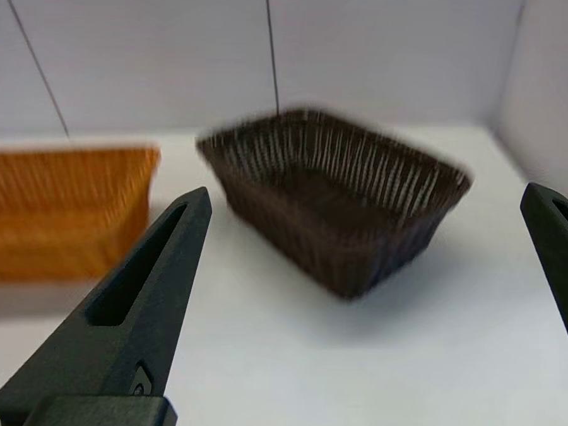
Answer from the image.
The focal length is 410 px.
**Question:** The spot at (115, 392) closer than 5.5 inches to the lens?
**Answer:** Yes

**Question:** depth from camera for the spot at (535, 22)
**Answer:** 22.6 inches

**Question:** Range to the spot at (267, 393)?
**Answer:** 13.6 inches

